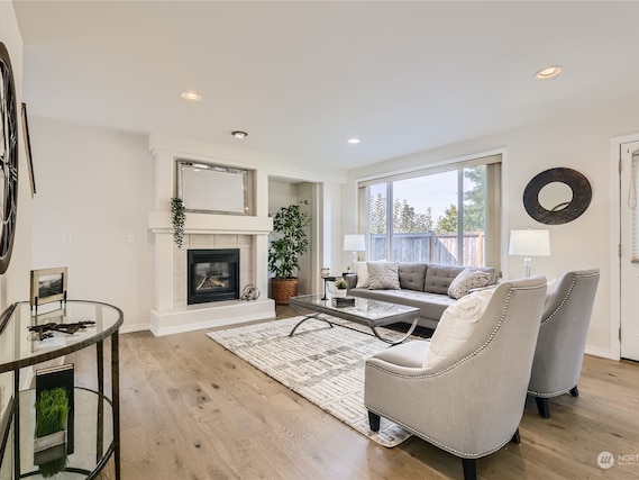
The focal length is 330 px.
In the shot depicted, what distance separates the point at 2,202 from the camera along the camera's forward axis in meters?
1.44

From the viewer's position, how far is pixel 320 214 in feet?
19.7

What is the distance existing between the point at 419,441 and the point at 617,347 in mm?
2588

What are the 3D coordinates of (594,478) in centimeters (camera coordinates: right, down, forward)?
(133, 115, 157)

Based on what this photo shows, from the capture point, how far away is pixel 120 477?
1.57 meters

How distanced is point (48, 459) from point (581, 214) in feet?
14.5

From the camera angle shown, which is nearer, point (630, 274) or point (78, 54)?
point (78, 54)

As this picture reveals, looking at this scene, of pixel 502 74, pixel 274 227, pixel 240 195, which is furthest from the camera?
pixel 274 227

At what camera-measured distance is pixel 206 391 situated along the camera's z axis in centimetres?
247

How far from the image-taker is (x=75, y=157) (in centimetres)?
376

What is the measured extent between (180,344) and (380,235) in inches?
139

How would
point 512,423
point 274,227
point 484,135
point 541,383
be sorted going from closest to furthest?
point 512,423 < point 541,383 < point 484,135 < point 274,227

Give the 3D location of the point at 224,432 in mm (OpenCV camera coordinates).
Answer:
(-574, 1156, 1971)

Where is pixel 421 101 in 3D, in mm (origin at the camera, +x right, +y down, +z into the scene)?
(961, -1298, 3063)

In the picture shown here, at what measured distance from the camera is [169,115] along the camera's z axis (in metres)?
3.42

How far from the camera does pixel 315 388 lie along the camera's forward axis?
2.50 m

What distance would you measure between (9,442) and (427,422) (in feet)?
6.27

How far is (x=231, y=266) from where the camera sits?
4.92 m

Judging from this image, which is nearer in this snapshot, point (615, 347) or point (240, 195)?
point (615, 347)

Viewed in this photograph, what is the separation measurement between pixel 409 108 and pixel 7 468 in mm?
3610

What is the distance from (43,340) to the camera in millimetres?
1183

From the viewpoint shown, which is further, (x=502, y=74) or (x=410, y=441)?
(x=502, y=74)

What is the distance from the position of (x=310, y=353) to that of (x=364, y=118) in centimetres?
250
